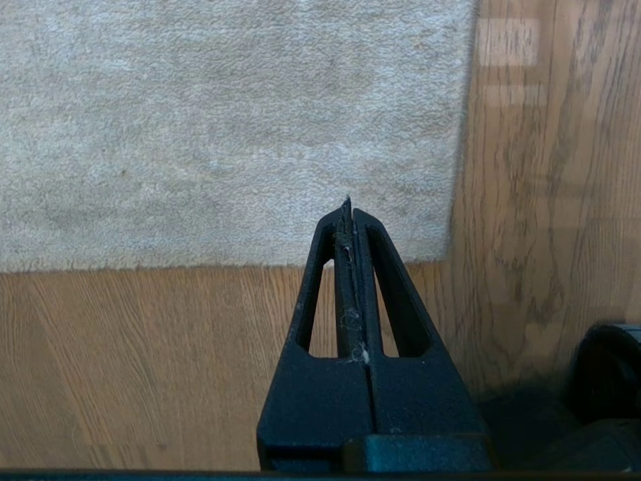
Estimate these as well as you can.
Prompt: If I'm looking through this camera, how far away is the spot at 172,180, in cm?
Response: 45 cm

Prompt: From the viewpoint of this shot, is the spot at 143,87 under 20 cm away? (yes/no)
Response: no

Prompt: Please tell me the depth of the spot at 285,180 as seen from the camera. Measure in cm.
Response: 44 cm

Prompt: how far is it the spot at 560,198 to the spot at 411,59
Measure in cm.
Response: 22 cm

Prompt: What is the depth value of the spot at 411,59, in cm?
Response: 40 cm

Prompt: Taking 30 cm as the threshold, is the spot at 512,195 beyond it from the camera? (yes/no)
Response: yes

